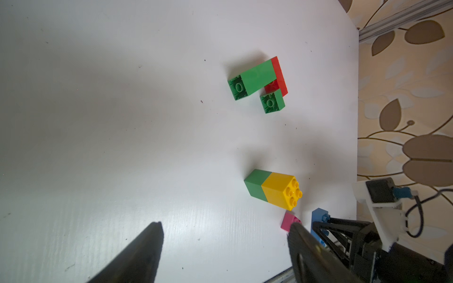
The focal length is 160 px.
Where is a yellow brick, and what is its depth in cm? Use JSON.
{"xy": [280, 185], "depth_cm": 21.3}
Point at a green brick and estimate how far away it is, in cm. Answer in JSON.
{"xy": [253, 181], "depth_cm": 24.6}
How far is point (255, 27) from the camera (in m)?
0.28
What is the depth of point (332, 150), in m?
0.45
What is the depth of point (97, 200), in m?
0.15
